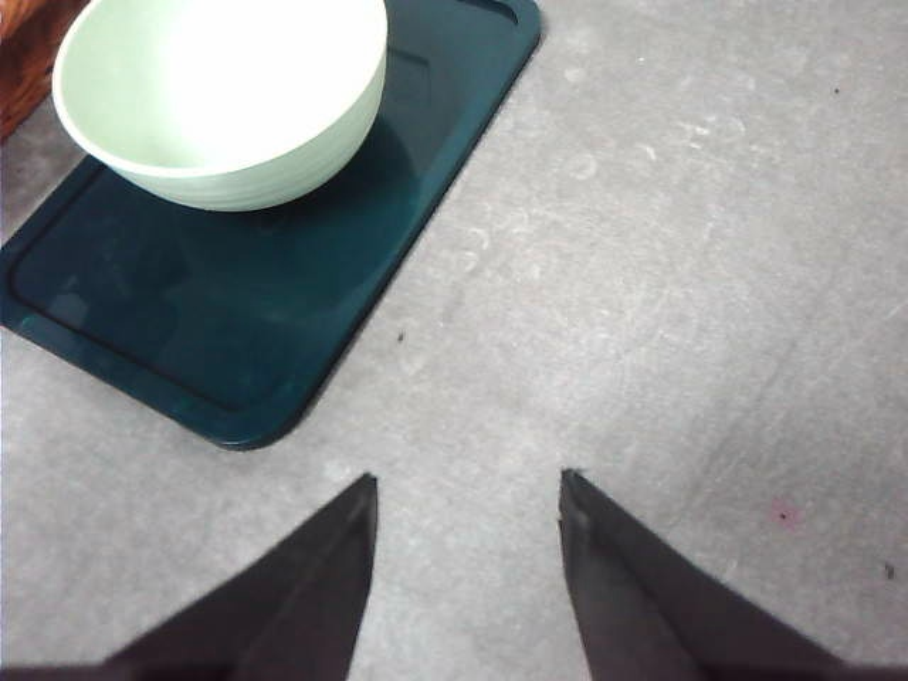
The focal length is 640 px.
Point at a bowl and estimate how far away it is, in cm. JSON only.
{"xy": [224, 105], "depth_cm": 30.1}
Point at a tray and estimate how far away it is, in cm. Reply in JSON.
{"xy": [219, 318], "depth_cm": 27.1}
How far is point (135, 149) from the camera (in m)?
0.264
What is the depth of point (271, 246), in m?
0.285
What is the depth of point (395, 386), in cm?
25.9
